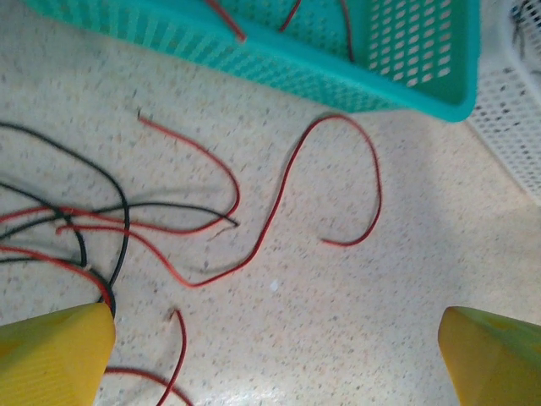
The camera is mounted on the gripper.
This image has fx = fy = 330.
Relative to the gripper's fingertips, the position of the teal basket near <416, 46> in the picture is higher.
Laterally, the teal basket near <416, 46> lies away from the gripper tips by 12.5 cm right.
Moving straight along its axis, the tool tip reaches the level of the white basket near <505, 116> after 30.1 cm.
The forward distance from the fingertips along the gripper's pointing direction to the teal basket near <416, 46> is 26.0 cm.
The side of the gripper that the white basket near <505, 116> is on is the right.
